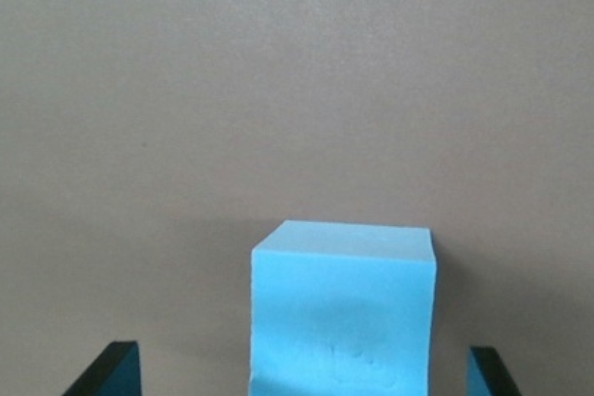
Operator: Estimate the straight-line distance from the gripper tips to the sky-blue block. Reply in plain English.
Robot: About 0.9 inches.
